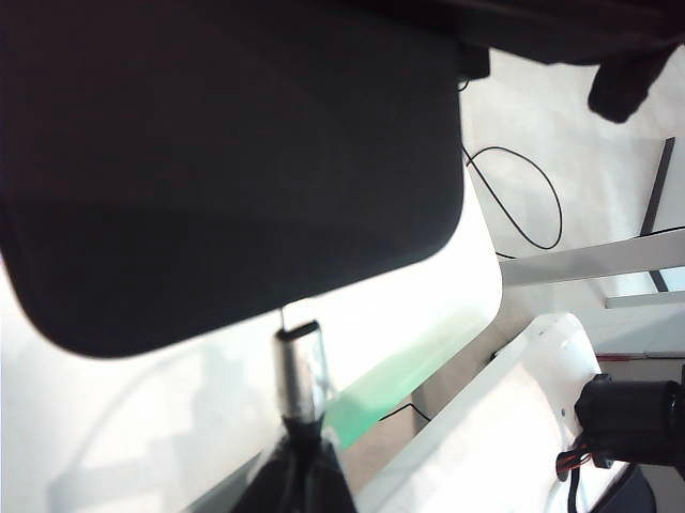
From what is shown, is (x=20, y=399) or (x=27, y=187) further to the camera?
(x=20, y=399)

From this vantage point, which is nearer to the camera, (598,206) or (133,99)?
(133,99)

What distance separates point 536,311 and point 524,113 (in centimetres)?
79.8

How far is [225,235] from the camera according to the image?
0.08 meters

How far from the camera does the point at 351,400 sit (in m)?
0.33

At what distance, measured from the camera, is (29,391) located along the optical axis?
211mm

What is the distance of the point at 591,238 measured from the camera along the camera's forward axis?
2.15 m

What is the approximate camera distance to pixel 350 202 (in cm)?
8.6

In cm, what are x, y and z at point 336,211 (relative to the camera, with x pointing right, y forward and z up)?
(-0.3, 8.5, 0.8)

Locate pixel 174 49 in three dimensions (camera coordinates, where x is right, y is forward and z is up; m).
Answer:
(-0.025, 0.068, 0.029)

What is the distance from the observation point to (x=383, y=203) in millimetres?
90

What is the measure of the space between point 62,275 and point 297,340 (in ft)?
0.14

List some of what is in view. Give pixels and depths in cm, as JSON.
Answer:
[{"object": "table", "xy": [471, 283], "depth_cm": 43.9}, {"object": "phone", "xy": [234, 159], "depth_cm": 7.5}]

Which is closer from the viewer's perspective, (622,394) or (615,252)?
(622,394)

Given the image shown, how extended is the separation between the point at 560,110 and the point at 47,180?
2.39 meters

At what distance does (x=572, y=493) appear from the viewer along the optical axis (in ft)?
1.14

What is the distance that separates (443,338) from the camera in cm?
40.4
